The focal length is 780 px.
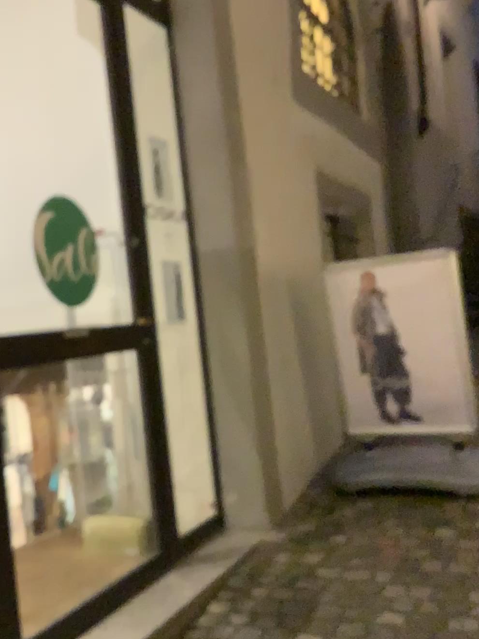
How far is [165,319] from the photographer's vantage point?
363 cm

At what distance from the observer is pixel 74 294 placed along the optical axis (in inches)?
106

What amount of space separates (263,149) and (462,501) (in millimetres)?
1972

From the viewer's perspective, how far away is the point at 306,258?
4.68 meters

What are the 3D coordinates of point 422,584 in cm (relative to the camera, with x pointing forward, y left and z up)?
(286, -65, -95)

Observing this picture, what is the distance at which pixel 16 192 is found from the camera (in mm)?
4645

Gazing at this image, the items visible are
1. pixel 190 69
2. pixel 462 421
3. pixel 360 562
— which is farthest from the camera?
pixel 462 421

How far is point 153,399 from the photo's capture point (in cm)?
319

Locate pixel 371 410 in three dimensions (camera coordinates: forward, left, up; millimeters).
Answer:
(4097, -684, -470)

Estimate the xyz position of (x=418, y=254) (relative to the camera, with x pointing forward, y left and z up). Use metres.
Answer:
(3.82, -0.87, 0.32)

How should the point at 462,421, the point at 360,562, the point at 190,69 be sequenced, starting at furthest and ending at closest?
the point at 462,421, the point at 190,69, the point at 360,562

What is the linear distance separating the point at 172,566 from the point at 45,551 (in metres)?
0.71

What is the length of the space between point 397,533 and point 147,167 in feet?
6.58

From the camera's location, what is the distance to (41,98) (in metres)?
4.56

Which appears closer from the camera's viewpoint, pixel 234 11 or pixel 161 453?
pixel 161 453

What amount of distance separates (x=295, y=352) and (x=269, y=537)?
1.21 metres

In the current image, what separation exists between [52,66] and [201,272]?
183 centimetres

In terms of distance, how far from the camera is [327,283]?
4.05m

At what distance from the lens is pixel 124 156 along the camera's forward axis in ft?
10.5

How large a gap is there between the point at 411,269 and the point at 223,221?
3.10 feet

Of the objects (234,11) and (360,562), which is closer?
(360,562)

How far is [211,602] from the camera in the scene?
9.44 feet
